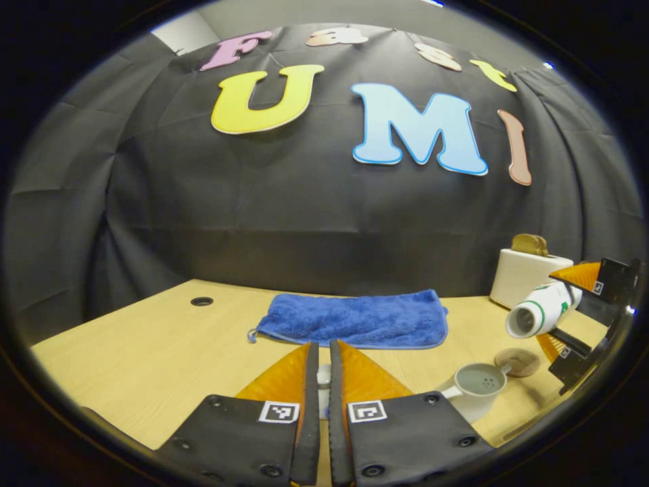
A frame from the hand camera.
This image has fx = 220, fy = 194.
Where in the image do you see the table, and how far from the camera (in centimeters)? x=157, y=352, 21.2 centimetres
